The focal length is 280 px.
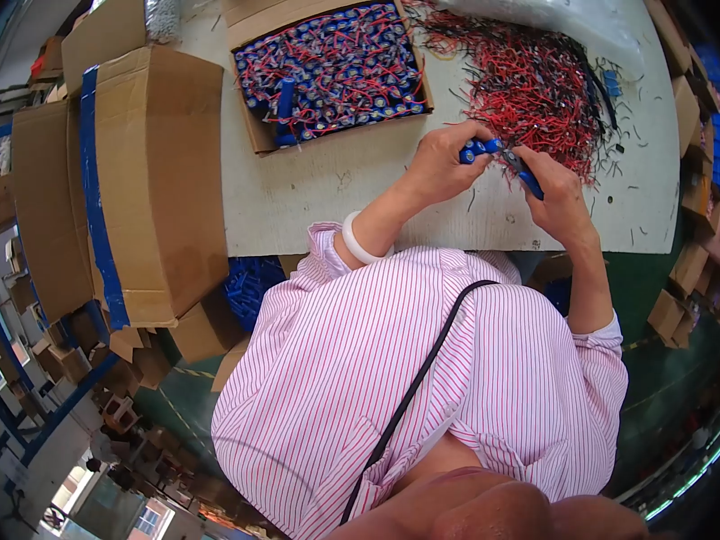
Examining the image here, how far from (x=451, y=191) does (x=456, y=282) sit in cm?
9.4

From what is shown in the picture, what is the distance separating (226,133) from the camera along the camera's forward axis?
0.343 m

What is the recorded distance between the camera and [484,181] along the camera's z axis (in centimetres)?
33.3

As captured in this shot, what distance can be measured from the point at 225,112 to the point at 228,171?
93 mm

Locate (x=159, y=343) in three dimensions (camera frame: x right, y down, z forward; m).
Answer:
(-1.659, 0.616, 1.819)

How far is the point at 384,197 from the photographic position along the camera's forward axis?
301 mm

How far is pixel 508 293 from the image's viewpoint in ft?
0.784

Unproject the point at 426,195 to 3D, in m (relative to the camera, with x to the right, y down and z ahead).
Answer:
(0.069, -0.077, 0.276)

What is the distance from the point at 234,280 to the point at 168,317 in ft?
1.508

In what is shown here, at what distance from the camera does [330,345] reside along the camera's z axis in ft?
0.750

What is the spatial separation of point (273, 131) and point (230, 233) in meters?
0.177

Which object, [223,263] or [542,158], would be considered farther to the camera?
[223,263]

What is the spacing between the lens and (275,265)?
677 millimetres

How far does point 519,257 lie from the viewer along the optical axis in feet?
1.565

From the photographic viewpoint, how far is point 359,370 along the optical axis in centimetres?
21.1

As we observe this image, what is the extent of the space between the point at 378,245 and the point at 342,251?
43 mm

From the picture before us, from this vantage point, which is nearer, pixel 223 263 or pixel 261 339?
pixel 261 339

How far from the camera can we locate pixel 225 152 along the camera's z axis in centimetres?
35.5

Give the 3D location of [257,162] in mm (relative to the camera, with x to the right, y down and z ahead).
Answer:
(-145, -154, 360)

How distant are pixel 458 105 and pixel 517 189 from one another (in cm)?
13.8
